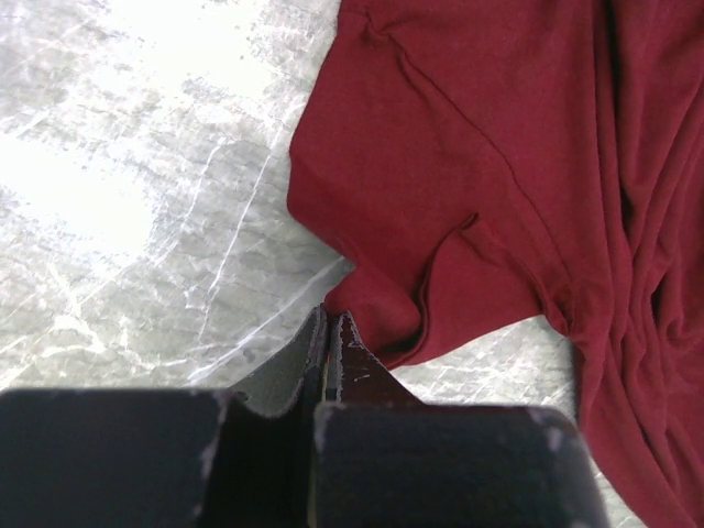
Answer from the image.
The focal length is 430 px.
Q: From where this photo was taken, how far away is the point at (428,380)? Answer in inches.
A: Approximately 10.3 in.
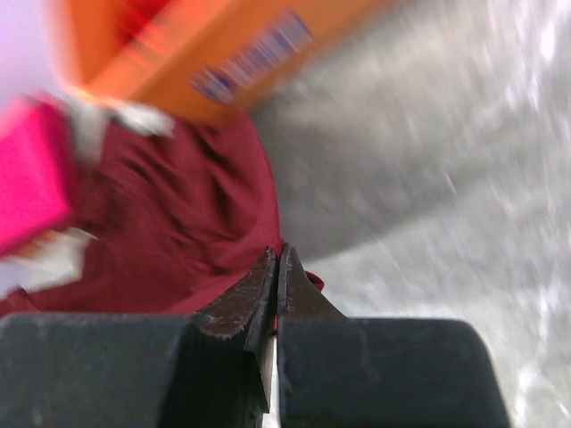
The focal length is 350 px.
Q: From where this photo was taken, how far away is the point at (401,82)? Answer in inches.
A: Approximately 12.9 in.
